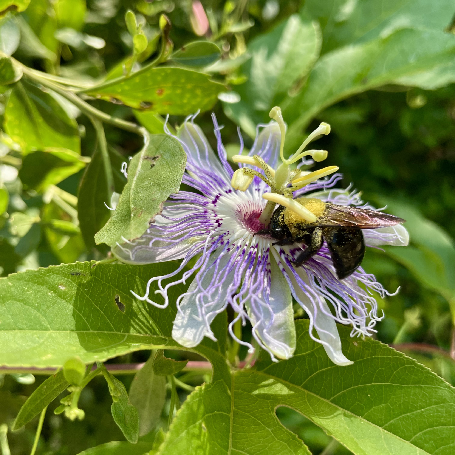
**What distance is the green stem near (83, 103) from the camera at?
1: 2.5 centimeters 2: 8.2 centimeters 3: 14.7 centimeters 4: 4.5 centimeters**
3: 14.7 centimeters

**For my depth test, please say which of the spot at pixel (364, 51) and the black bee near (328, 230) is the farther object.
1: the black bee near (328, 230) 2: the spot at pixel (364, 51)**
2: the spot at pixel (364, 51)

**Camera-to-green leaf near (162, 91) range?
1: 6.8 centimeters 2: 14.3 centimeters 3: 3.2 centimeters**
2: 14.3 centimeters

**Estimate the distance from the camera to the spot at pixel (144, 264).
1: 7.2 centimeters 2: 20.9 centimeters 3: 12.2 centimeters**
3: 12.2 centimeters

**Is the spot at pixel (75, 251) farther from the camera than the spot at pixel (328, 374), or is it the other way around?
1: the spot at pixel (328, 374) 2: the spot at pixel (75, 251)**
2: the spot at pixel (75, 251)

